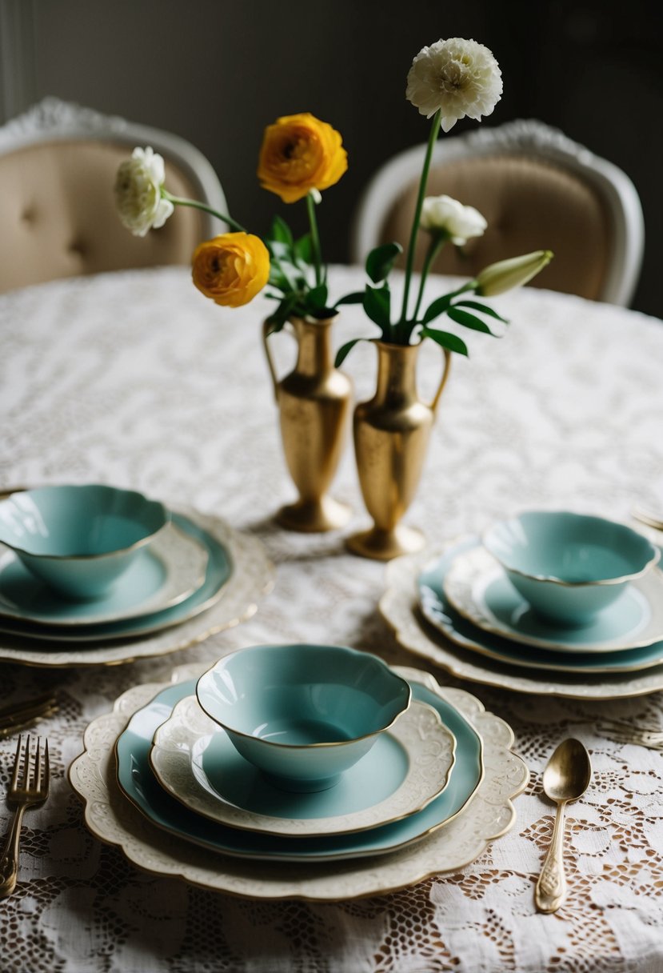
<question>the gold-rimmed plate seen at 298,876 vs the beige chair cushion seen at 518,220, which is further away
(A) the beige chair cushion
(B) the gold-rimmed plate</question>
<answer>A</answer>
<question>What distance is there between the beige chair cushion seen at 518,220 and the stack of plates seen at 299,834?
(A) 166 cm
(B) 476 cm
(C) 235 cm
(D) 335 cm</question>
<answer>A</answer>
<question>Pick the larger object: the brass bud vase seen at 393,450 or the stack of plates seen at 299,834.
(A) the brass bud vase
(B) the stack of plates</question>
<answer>B</answer>
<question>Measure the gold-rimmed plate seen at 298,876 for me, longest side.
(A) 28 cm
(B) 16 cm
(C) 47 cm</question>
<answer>A</answer>
